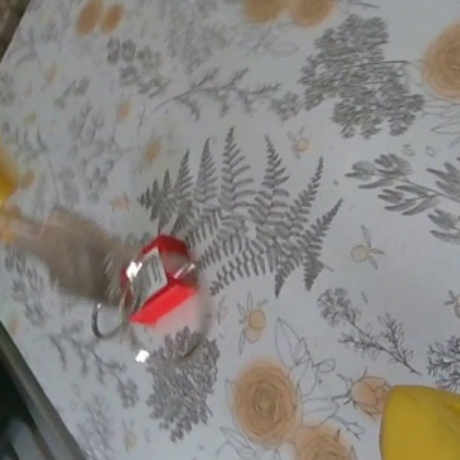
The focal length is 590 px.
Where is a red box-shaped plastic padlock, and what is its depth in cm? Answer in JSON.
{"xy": [167, 280], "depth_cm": 34.5}
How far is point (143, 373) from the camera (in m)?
0.365
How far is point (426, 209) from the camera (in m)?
0.266
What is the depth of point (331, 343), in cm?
28.1
